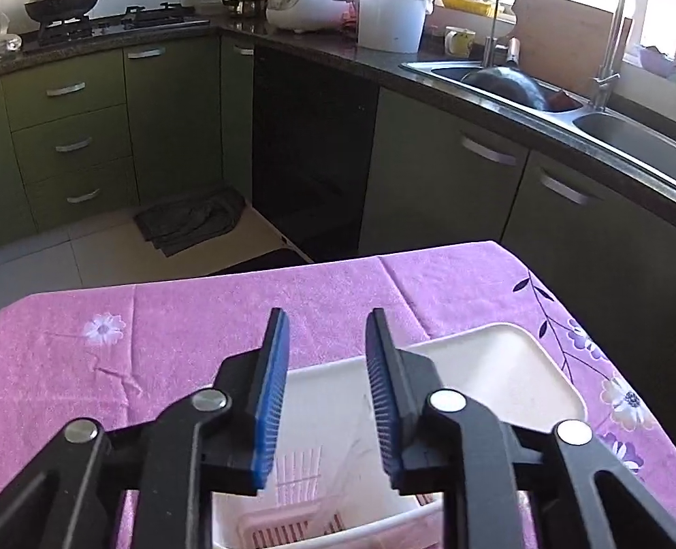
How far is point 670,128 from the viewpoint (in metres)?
0.819

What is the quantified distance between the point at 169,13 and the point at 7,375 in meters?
1.710

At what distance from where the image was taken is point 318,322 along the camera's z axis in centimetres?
38.2

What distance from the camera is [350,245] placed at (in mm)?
1264

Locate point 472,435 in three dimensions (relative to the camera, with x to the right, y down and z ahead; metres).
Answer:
(0.025, 0.031, 0.072)

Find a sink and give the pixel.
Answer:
(643,156)

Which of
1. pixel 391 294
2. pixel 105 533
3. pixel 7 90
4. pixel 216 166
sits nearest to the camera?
pixel 105 533

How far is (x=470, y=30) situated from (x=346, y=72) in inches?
19.93

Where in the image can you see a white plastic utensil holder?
(507,373)

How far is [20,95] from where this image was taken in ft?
3.397

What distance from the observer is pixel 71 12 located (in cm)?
111.5

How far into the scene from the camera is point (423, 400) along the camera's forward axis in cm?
8.5

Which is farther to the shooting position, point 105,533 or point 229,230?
point 229,230

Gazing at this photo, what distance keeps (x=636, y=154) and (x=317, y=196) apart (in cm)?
95.3

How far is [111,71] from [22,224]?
0.708 m

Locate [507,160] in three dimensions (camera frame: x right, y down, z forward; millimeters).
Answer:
(322, -207, 724)

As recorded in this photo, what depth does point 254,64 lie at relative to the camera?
1285 mm

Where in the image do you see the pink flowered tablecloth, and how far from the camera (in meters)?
(58, 360), 0.304 meters

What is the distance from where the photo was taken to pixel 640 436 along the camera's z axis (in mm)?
289
